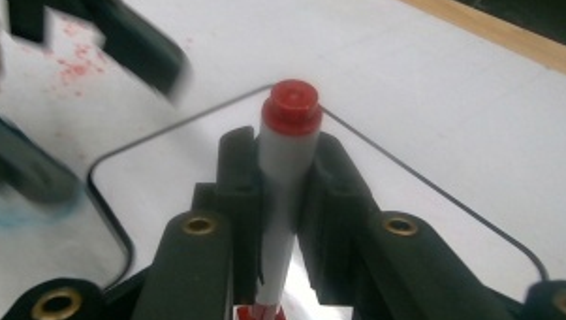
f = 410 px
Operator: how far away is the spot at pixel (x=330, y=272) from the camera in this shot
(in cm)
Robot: 7.9 cm
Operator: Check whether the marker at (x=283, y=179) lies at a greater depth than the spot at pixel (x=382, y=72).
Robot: no
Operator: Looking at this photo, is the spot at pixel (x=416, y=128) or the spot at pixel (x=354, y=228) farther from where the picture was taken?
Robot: the spot at pixel (x=416, y=128)
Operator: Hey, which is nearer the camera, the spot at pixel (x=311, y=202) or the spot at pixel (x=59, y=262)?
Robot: the spot at pixel (x=311, y=202)
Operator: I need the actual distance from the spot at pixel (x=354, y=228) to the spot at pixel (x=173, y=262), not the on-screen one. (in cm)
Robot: 3.4 cm
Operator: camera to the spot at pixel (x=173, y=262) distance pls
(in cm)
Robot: 5.9 cm
